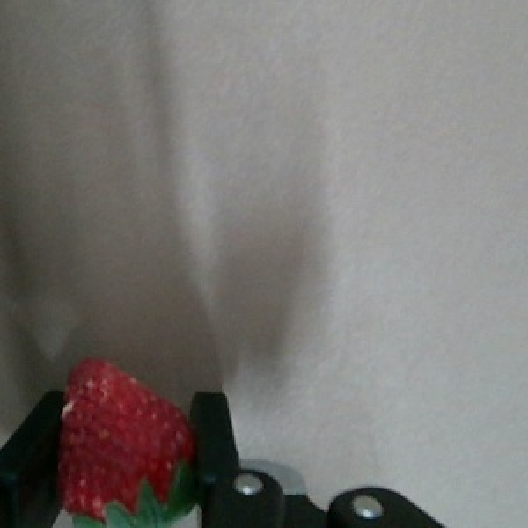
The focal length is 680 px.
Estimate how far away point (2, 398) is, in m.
0.150
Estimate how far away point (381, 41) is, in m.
0.139
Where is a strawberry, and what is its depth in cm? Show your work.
Location: (127, 446)
Opposite edges: (60, 453), (194, 453)
Apparent size = 194 - 60 = 134 px
True size ≈ 2.6 cm
Depth = focal length * true size / apparent size = 680 * 2.6 / 134 = 13.2 cm
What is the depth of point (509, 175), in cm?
14.7
